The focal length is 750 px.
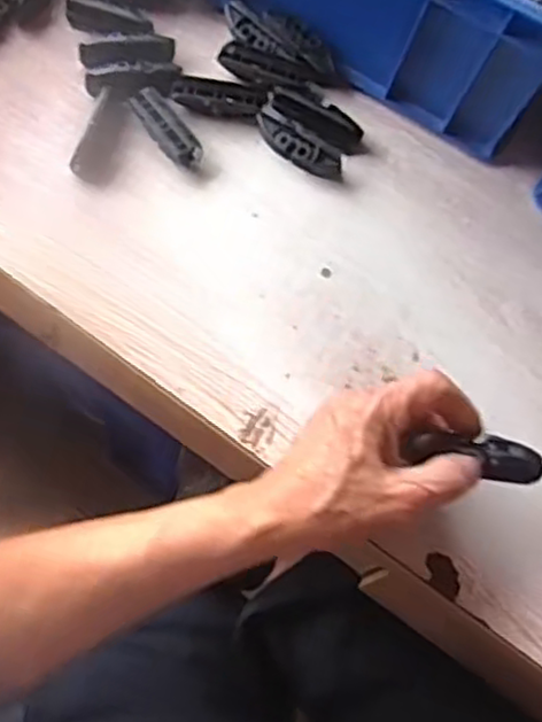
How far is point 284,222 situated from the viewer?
553 mm

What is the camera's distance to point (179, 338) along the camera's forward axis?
51.0cm

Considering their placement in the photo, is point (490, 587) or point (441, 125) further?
point (441, 125)

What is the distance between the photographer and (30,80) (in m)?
0.558

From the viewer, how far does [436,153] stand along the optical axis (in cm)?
60.0

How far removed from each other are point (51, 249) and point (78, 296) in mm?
41

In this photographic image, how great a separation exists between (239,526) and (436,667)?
0.291 m

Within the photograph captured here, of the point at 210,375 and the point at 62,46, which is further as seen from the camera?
the point at 62,46

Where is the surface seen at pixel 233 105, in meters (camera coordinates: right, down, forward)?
(-0.032, -0.189, 0.570)

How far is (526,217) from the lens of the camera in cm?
60.0

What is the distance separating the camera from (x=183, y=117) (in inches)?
22.09

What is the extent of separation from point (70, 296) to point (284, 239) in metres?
0.157

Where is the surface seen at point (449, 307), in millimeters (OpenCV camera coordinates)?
(115, -36, 549)

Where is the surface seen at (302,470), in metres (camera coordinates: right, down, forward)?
(0.014, 0.060, 0.417)

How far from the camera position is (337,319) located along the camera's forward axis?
0.528 metres

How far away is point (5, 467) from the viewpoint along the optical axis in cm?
120.8

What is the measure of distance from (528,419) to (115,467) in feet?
2.663

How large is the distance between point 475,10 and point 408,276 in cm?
16.8

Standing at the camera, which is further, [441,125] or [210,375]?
[441,125]

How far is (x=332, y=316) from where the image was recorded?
529mm

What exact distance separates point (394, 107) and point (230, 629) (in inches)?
16.67
